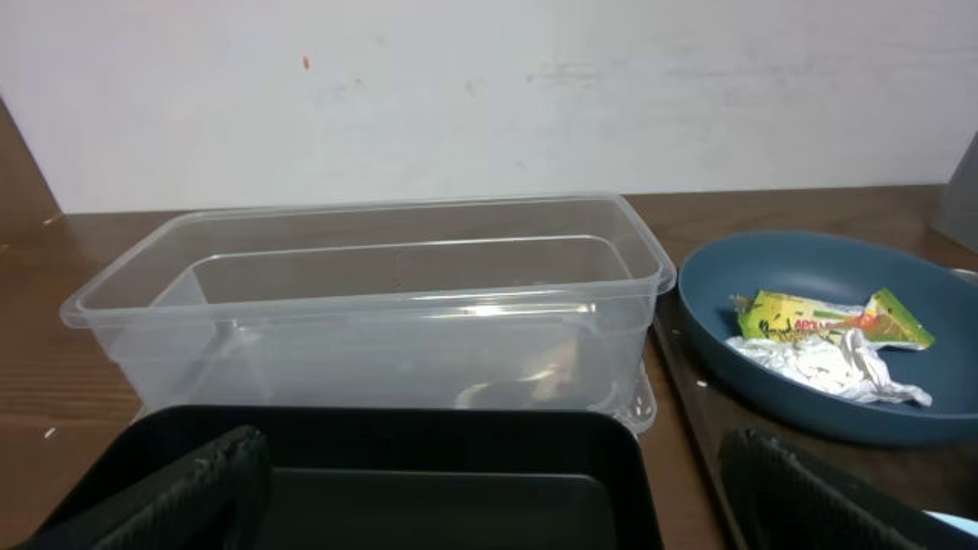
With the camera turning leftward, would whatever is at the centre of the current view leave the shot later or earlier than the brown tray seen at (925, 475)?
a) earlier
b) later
b)

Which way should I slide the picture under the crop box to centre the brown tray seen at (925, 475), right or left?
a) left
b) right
a)

